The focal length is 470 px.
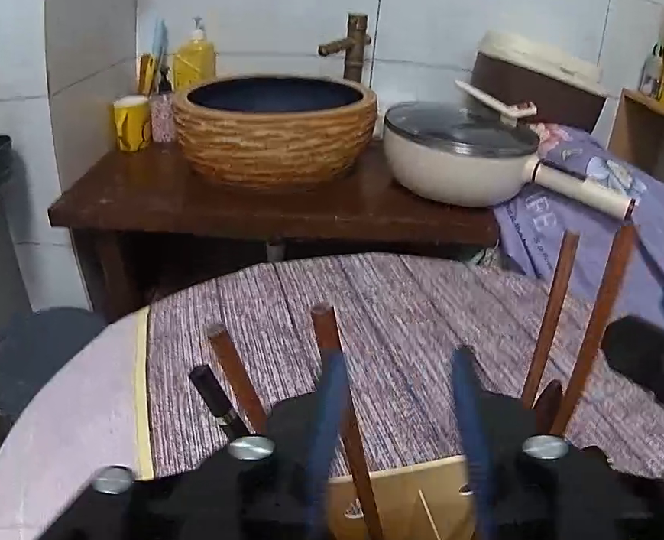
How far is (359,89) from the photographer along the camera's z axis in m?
0.873

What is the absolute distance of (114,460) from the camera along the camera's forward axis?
34.3 centimetres

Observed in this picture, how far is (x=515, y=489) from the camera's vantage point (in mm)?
71

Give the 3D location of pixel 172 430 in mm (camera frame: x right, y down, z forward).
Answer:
(-142, 139, 377)

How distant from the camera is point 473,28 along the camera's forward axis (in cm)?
96.4

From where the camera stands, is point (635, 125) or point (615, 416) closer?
point (615, 416)

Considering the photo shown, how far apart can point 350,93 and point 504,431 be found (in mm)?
901

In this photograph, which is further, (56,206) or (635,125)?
(635,125)

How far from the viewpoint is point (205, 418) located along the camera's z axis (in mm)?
392

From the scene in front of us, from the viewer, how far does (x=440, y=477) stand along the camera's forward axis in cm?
20.4

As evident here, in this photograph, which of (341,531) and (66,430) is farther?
(66,430)

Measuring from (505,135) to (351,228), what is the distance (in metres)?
0.309

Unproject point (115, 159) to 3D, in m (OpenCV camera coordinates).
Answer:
(-0.464, -0.222, 0.900)

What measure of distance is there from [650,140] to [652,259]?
641mm

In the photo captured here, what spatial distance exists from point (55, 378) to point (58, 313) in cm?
54.8

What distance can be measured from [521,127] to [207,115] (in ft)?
1.812

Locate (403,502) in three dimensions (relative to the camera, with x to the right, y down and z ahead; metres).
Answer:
(0.031, 0.114, 0.207)

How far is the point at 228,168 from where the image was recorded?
73.5 cm

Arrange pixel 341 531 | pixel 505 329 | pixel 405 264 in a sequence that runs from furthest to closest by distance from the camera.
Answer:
pixel 405 264 > pixel 505 329 > pixel 341 531

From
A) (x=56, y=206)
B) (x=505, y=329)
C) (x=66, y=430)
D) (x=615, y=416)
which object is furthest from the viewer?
(x=56, y=206)

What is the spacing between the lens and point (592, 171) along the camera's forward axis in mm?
684

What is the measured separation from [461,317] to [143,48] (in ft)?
3.164

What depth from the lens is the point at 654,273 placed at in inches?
24.92
